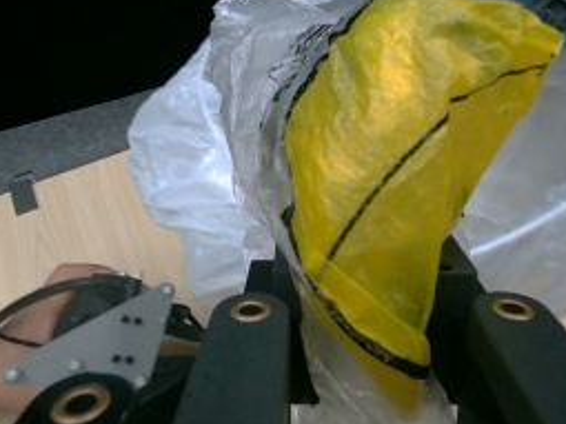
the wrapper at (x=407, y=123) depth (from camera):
3 in
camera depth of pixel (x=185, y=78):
9 in
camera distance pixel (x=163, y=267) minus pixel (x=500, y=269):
10 in
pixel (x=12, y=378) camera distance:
9 in
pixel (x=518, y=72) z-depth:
3 in
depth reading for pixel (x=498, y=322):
3 in
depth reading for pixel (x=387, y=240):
3 in
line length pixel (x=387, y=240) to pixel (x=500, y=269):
5 in
